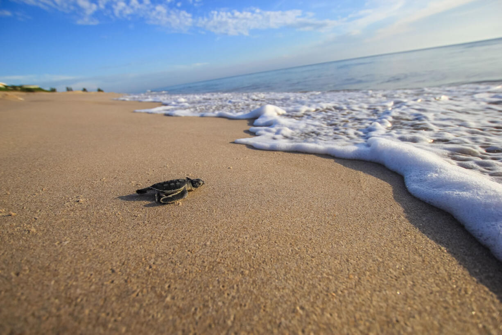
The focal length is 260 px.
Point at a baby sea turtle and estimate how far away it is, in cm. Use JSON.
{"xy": [172, 189], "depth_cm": 27.9}
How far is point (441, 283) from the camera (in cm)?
19.3
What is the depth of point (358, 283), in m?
0.193
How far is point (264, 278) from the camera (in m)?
0.197
